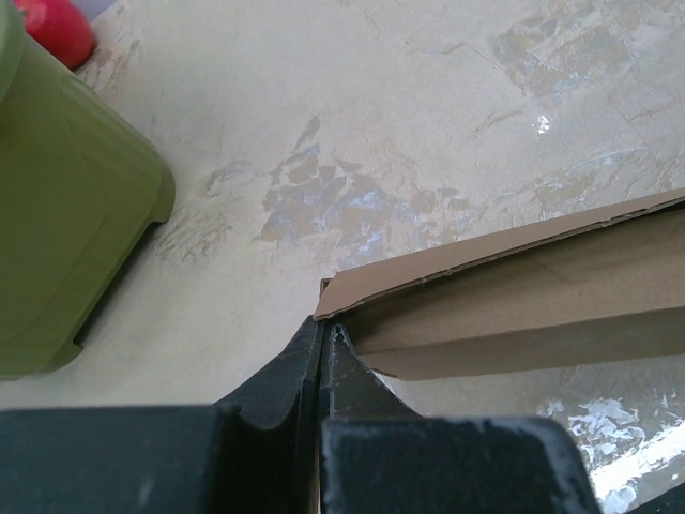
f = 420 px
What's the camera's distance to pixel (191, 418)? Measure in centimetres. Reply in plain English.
Seen from the camera, pixel (191, 418) lies at a depth of 3.3 cm.

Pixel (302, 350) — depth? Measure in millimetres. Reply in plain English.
Relative to the camera, pixel (302, 350) sits at a depth of 110 mm.

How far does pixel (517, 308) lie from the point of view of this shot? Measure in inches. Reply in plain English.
Along the camera's viewing axis, pixel (517, 308) is 5.0 in out.

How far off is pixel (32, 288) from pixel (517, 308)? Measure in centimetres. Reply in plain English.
The Euclidean distance from pixel (517, 308) to pixel (32, 288) measures 32.3 cm.

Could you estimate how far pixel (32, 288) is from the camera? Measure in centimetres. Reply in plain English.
From the lens, pixel (32, 288) is about 29.3 cm away.

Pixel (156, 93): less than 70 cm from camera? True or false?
true

